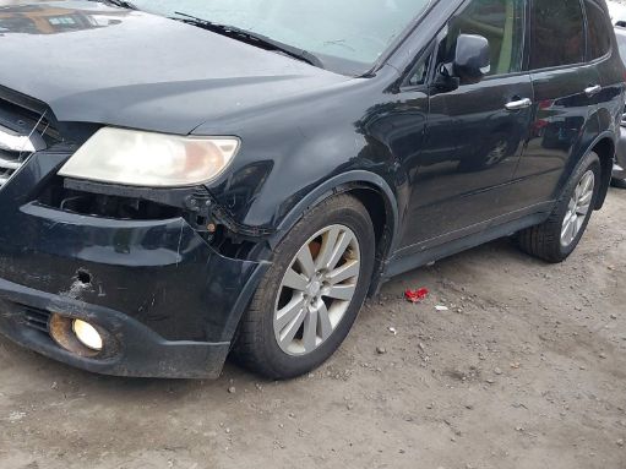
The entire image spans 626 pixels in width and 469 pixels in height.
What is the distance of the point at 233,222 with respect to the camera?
286 centimetres

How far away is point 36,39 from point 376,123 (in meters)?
1.39

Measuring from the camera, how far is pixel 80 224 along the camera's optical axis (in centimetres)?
272

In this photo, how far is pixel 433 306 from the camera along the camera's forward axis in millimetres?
4612

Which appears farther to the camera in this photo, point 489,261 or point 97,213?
point 489,261

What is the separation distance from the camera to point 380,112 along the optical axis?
3415 millimetres

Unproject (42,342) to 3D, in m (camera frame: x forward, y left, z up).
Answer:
(2.90, 0.95, -0.38)

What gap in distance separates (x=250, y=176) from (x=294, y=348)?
866 mm

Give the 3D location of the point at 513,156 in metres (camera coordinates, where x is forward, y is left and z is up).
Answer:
(4.46, -1.06, 0.42)

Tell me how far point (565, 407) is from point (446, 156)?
50.3 inches

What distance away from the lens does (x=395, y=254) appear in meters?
3.82

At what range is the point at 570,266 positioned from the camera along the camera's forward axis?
5.93 m

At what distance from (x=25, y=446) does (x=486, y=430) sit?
1.87 m

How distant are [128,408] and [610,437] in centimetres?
213

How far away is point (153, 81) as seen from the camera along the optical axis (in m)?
2.96

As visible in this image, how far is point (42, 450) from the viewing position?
2765 millimetres

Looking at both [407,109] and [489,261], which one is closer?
[407,109]

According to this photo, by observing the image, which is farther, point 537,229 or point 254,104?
point 537,229

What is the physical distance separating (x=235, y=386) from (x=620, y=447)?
1.71 metres

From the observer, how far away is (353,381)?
12.0 ft

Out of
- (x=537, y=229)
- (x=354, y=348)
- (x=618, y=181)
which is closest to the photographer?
(x=354, y=348)

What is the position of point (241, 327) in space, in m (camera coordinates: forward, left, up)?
(3.13, 0.27, -0.35)

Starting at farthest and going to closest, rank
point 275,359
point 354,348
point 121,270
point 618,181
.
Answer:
point 618,181, point 354,348, point 275,359, point 121,270
